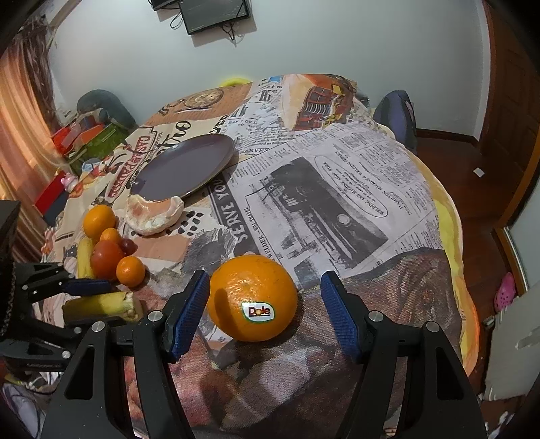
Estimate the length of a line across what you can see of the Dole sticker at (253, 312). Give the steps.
True size ~ 2.0 cm
Edges: (242, 312), (274, 312)
Size in pixels = 274 - 242 = 32 px
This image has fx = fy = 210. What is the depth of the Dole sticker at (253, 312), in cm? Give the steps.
Depth = focal length * true size / size in pixels = 210 * 2.0 / 32 = 13.1 cm
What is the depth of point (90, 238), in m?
0.240
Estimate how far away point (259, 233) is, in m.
0.214
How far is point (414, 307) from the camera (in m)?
0.130
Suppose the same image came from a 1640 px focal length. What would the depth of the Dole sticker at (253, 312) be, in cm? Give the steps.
Depth = focal length * true size / size in pixels = 1640 * 2.0 / 32 = 102.5 cm
